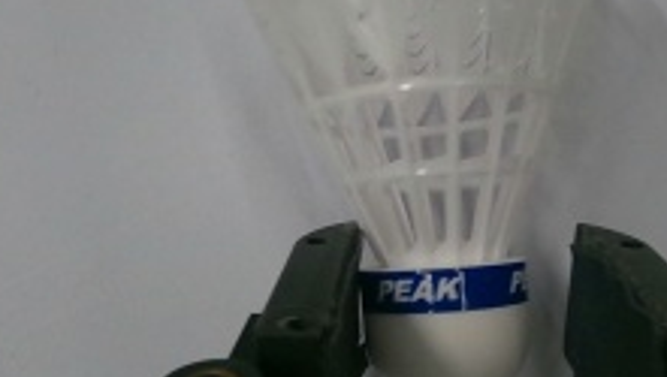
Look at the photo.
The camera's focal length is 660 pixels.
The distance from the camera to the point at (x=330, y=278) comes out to 80mm.
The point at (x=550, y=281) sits 99mm from the camera.
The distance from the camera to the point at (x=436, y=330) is 85mm.
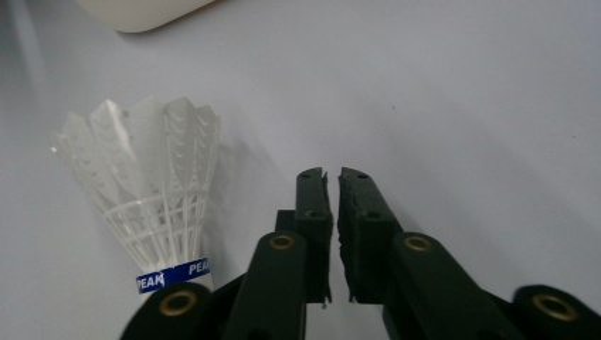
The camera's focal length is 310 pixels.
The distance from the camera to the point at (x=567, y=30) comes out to 164mm.
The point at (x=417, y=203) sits 135mm from the camera.
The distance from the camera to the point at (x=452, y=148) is 144mm.
